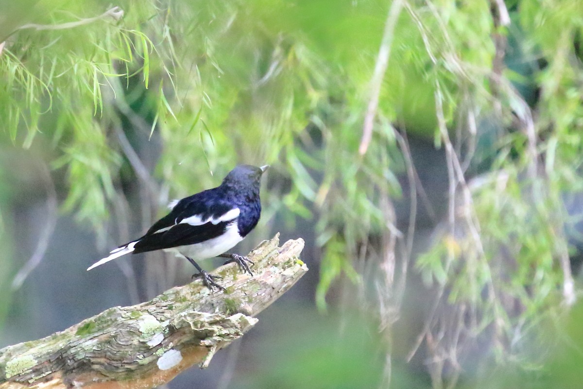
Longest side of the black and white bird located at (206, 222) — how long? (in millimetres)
Approximately 178 millimetres.
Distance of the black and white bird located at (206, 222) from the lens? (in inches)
Looks like 28.6 inches.
